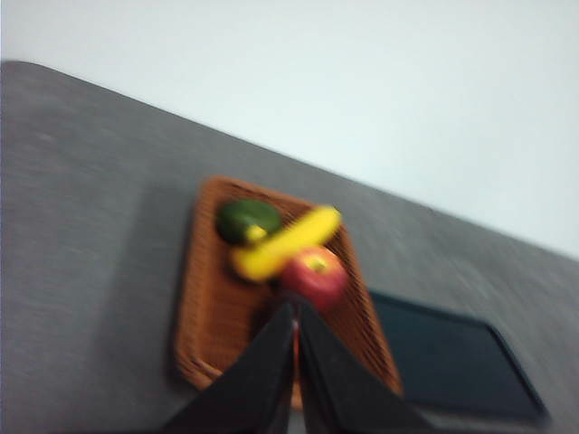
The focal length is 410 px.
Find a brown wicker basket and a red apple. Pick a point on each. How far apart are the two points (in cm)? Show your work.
Brown wicker basket: at (223, 309), depth ≈ 41.5 cm
Red apple: at (317, 275), depth ≈ 41.5 cm
Difference across the image ≈ 10.0 cm
Depth difference = 41.5 - 41.5 = 0.0 cm
Straight-line distance = sqrt(difference across the image^2 + depth difference^2) = sqrt(10.0^2 + 0.0^2) = 10.0 cm
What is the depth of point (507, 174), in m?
0.907
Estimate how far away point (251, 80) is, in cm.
71.3
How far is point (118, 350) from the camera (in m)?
0.340
